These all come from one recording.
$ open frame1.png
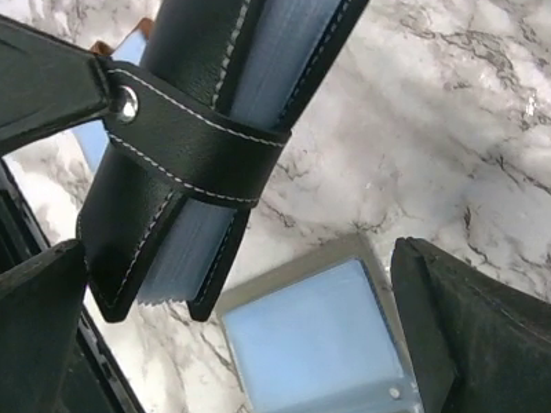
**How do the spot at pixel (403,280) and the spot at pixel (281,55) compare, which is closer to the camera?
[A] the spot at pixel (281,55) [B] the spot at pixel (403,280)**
A

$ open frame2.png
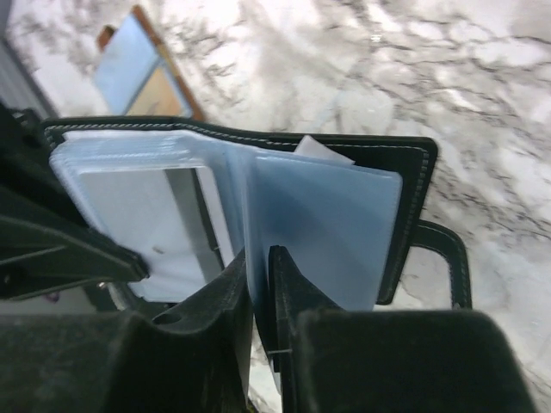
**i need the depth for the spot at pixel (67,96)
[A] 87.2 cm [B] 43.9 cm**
B

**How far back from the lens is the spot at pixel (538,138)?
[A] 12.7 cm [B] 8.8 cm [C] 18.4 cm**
C

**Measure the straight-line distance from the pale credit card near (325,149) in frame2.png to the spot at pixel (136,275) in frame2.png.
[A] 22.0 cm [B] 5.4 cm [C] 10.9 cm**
C

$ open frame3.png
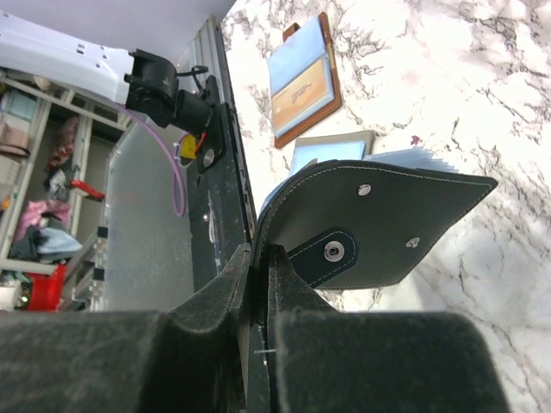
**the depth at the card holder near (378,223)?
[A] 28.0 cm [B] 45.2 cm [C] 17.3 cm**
C

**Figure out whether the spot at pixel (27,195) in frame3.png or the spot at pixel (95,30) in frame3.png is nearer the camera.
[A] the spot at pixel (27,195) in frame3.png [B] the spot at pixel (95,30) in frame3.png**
B

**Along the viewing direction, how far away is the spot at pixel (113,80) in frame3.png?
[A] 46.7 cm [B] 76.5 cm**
A

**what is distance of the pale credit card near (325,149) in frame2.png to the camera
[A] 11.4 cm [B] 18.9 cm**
A

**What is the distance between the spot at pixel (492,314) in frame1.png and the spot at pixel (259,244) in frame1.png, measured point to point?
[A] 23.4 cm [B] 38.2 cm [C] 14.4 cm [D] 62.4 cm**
A

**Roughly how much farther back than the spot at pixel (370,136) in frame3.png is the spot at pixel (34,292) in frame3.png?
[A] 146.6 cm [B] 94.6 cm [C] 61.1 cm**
C

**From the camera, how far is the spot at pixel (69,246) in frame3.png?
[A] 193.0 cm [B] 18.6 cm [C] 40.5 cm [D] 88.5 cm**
A

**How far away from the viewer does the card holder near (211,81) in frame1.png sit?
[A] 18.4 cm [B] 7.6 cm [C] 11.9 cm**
C

